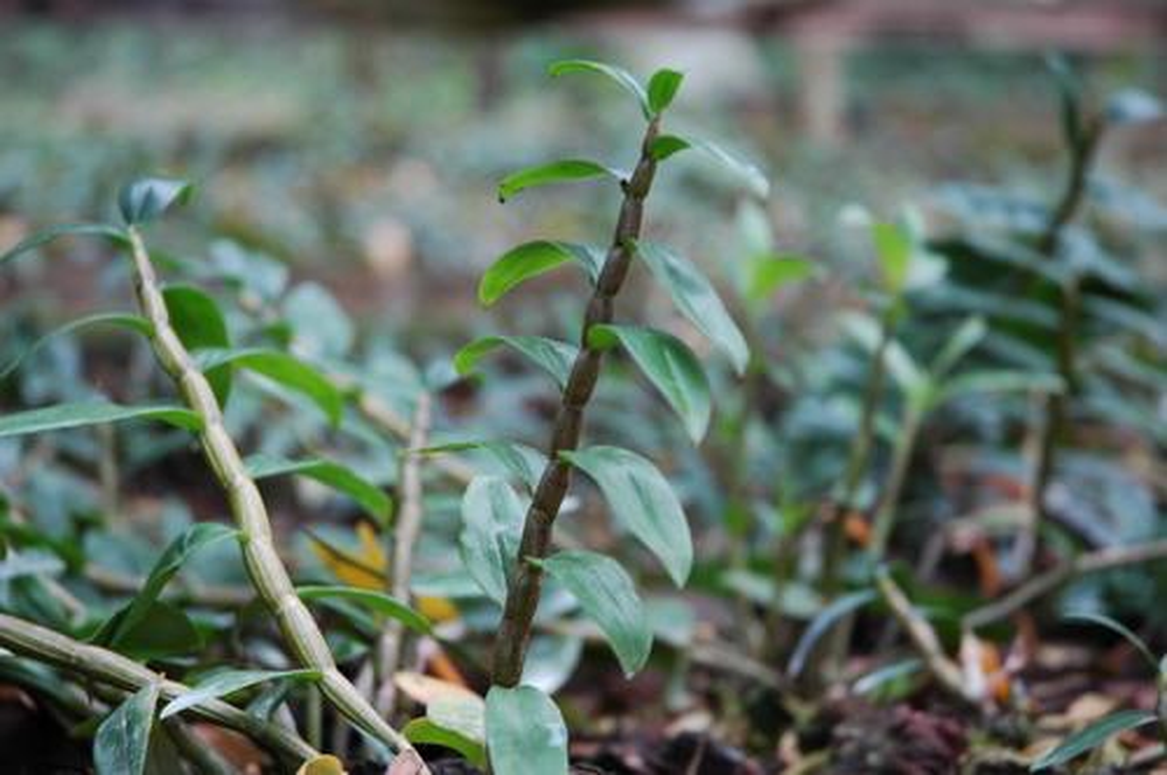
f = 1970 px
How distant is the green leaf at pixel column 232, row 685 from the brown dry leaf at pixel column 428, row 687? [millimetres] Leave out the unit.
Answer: 142
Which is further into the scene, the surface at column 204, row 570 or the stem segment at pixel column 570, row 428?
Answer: surface at column 204, row 570
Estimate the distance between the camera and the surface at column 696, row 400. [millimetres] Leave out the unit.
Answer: 646
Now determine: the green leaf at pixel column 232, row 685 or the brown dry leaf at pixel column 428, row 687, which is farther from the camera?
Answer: brown dry leaf
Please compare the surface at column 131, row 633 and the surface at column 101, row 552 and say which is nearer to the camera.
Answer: surface at column 131, row 633
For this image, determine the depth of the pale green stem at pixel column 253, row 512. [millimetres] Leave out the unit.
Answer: 690
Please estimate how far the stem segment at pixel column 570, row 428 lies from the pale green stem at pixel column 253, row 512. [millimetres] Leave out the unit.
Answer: 124
